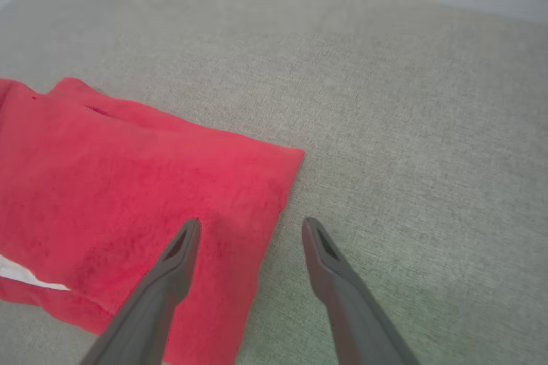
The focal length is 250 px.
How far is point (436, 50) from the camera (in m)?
0.208
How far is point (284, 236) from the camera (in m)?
0.160
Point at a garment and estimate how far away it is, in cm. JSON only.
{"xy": [70, 183], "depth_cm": 13.9}
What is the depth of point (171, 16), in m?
0.293
